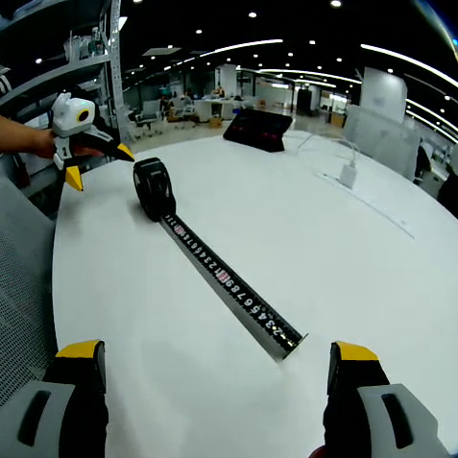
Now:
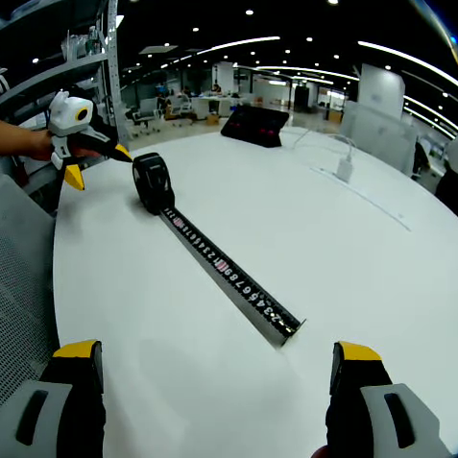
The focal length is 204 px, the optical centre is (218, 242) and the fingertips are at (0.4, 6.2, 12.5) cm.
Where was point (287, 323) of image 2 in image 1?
[289, 337]
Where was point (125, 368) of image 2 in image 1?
[125, 368]
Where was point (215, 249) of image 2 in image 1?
[217, 259]
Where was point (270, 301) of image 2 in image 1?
[272, 314]
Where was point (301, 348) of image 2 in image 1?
[302, 360]
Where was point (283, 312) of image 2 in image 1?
[285, 325]
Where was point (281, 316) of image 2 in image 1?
[283, 329]
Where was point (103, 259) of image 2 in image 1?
[102, 264]
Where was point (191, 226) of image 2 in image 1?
[192, 234]
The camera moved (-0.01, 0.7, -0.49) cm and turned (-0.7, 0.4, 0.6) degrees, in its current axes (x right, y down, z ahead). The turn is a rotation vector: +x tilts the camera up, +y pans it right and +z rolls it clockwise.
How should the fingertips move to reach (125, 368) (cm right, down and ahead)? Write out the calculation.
Same point in image 1: (125, 368)
Lens distortion: too large to triangulate
Depth ≈ 13.8 cm
Right of the camera ≈ -8.0 cm
Down from the camera ≈ 10.9 cm
From the fingertips = (right, down, depth) − fingertips = (-8.0, 10.9, 13.8) − (0.4, 6.2, 12.5) = (-8.4, 4.7, 1.3) cm
Would closing now pinch that exact spot? no
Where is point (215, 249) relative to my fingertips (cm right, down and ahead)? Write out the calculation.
Same point in image 1: (217, 259)
Lens distortion: small
Corrected for the turn = (217, 259) rotated by (0.7, -0.4, -0.6) degrees = (216, 257)
Disparity in y = 257 − 249 = 8 px, too small to triangulate
Depth ≈ 22.9 cm
Right of the camera = (x − centre x) × depth ÷ focal length = (215 − 218) × 22.9 ÷ 204 = -0.3 cm
Down from the camera = (y − centre y) × depth ÷ focal length = (249 − 242) × 22.9 ÷ 204 = 0.8 cm
From the fingertips = (right, down, depth) − fingertips = (-0.3, 0.8, 22.9) − (0.4, 6.2, 12.5) = (-0.7, -5.4, 10.4) cm
Would closing now pinch that exact spot? no
